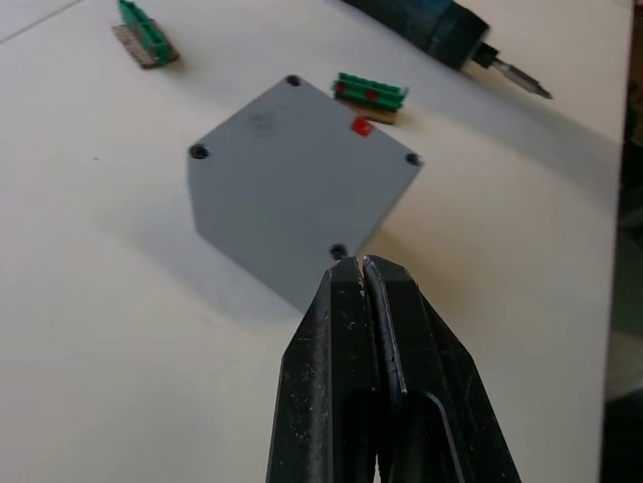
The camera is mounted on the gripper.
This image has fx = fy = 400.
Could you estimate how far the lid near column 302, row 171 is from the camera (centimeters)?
~15.9 cm.

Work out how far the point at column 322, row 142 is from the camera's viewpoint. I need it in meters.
~0.169 m.

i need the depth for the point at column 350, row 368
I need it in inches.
~2.4 in.

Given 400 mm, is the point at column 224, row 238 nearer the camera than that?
Yes.

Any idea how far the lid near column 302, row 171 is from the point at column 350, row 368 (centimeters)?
~11.0 cm.

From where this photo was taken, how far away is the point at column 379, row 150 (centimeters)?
~17.4 cm.

